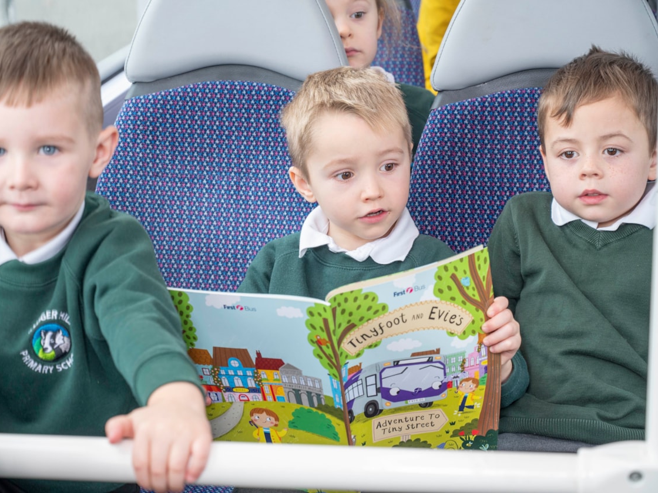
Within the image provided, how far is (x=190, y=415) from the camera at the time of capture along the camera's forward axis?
30.7 inches

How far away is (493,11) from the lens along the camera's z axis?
1.42m

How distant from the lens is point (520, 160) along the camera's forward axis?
1.53 m

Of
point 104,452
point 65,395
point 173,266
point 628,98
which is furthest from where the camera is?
point 173,266

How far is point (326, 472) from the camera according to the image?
692 millimetres

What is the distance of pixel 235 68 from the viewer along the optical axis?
1.56m

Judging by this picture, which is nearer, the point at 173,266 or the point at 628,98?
the point at 628,98

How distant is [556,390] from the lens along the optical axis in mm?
1273

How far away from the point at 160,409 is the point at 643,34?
3.84 ft

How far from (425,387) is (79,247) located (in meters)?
0.54

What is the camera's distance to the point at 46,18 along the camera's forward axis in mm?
3649

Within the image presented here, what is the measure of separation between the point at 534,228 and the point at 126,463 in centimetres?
93

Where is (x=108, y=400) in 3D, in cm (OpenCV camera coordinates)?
(-32, 23, 109)

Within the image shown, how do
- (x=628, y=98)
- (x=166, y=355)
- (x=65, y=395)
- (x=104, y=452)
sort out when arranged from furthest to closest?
(x=628, y=98) → (x=65, y=395) → (x=166, y=355) → (x=104, y=452)

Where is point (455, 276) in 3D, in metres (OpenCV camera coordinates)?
(0.18, 0.04, 1.03)

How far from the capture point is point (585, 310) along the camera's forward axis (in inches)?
51.1

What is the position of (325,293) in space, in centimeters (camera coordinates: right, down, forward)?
(-1, 9, 135)

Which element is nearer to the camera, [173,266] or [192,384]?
[192,384]

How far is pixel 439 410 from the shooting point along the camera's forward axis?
44.3 inches

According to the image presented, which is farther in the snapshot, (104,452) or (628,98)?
(628,98)

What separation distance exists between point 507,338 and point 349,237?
1.31 ft

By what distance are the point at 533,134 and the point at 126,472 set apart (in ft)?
3.63

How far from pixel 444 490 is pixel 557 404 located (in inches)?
24.6
